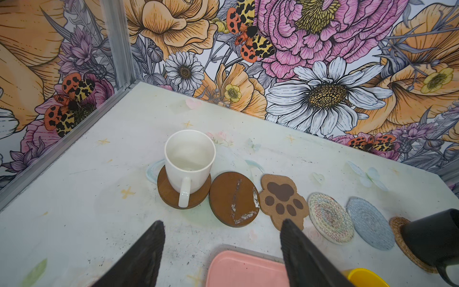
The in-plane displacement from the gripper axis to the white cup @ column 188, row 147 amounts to 6 cm left and 6 cm down.
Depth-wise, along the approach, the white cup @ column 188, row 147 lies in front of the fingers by 20 cm.
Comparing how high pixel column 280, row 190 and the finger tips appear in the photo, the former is higher.
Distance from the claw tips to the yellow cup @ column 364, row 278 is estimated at 26 cm.
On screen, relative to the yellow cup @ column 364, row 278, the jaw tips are higher.
